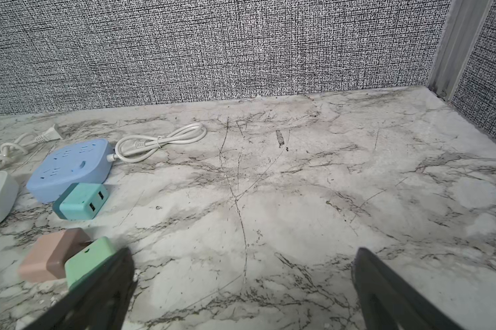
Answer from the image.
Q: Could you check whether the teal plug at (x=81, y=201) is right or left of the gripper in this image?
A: Left.
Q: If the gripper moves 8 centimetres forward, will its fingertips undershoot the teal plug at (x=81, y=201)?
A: Yes.
